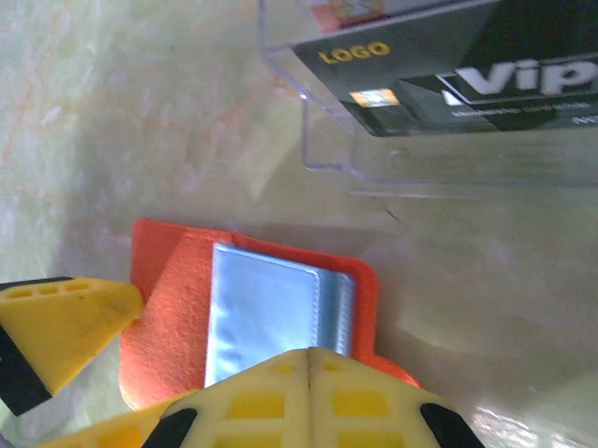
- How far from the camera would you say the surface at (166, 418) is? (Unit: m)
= 0.061
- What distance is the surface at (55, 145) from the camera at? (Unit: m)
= 0.253
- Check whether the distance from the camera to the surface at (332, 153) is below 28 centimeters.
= yes
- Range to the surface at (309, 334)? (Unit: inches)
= 5.0
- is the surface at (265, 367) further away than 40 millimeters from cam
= yes
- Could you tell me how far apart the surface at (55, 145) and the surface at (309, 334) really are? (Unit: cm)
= 23.6
